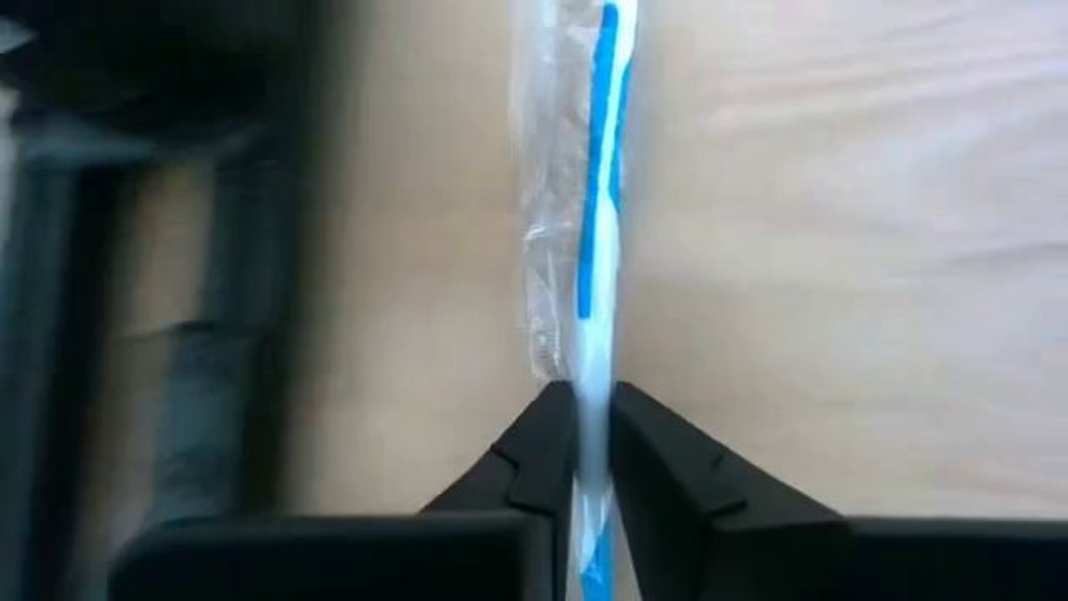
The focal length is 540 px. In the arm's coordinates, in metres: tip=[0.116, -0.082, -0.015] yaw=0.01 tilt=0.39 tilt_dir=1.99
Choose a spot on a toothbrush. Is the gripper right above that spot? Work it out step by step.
Toothbrush: pixel (598, 242)
Spot straight below the gripper: (589, 397)
Gap right in the picture ≈ 0.002 m
Gap up in the picture ≈ 0.032 m
Picture right, in the arm's axes = (cos(yaw), sin(yaw)) = (cos(0.01), sin(0.01)) = (1.000, 0.010)
Picture up, in the arm's axes = (-sin(yaw), cos(yaw)) = (-0.010, 1.000)
Move = gap right * picture right + gap up * picture up = 0.002 * (1.000, 0.010) + 0.032 * (-0.010, 1.000) = (0.002, 0.032) m
Goal = tip + move = (0.116, -0.082) + (0.002, 0.032) = (0.118, -0.050) m
Length of the move = sqrt(0.002^2 + 0.032^2) = 0.032 m
Lined up (within 0.02 m)? 0.032 >= 0.02, so no
